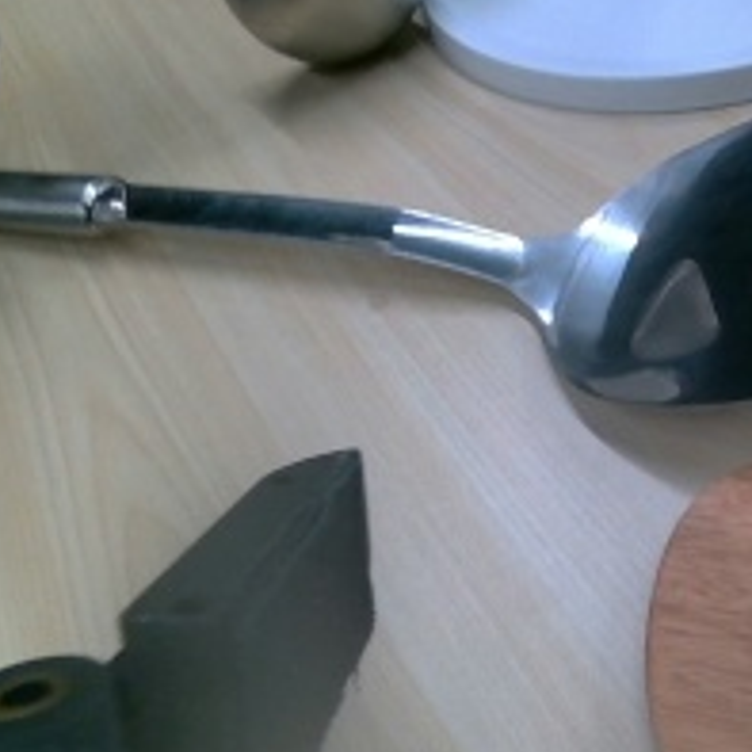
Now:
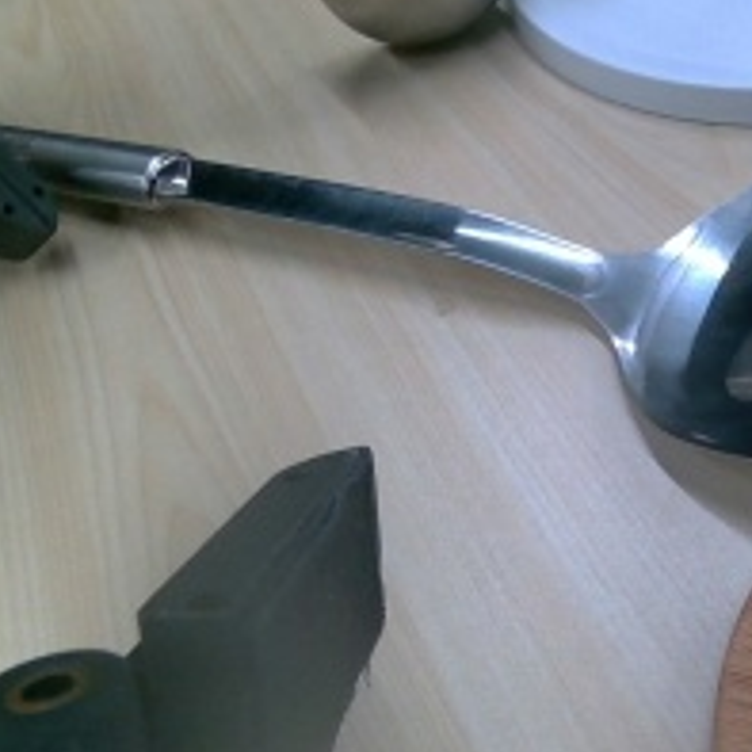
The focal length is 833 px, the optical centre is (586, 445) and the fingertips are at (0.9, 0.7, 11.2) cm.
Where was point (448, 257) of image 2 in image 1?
[380, 255]
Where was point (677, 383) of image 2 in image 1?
[596, 350]
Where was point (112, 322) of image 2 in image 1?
[58, 344]
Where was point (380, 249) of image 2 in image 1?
[314, 253]
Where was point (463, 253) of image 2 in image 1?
[395, 250]
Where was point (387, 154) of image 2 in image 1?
[316, 166]
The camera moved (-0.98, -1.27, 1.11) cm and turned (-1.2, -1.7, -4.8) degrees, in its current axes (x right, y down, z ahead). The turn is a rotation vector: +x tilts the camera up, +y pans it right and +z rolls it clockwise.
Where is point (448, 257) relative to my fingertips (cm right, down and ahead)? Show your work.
In image 1: (380, 255)
Lens distortion: small
Without the rotation = (380, 255) rotated by (1.2, 1.7, 4.8) degrees = (422, 222)
Disparity in y = 222 - 257 = -35 px
Pixels from centre = 222 - 445 = -223 px
Depth = (focal length * move down - pixels from centre * move ahead) / disparity = (833 * (-1.27) - (-223) * 1.11) / (-35) = (-1057.91 - (-247.53)) / (-35) = -810.38 / (-35) = 23.2 cm
Right of the camera = (x - centre x) * depth / focal length = (448 - 586) * 23.2 / 833 = -3.8 cm
Down from the camera = (y - centre y) * depth / focal length = (257 - 445) * 23.2 / 833 = -5.2 cm
Offset = (right, down, depth) - fingertips = (-3.8, -5.2, 23.2) - (0.9, 0.7, 11.2) = (-4.7, -5.9, 12.0) cm
Between the fingers? no
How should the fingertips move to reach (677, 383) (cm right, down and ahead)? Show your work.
In image 1: (596, 350)
Lens distortion: small
Without the rotation = (596, 350) rotated by (1.2, 1.7, 4.8) degrees = (629, 334)
Disparity in y = 334 - 383 = -49 px
Pixels from centre = 334 - 445 = -111 px
Depth = (focal length * move down - pixels from centre * move ahead) / disparity = (833 * (-1.27) - (-111) * 1.11) / (-49) = (-1057.91 - (-123.21)) / (-49) = -934.7 / (-49) = 19.1 cm
Right of the camera = (x - centre x) * depth / focal length = (677 - 586) * 19.1 / 833 = 2.1 cm
Down from the camera = (y - centre y) * depth / focal length = (383 - 445) * 19.1 / 833 = -1.4 cm
Offset = (right, down, depth) - fingertips = (2.1, -1.4, 19.1) - (0.9, 0.7, 11.2) = (1.2, -2.1, 7.9) cm
Between the fingers? no
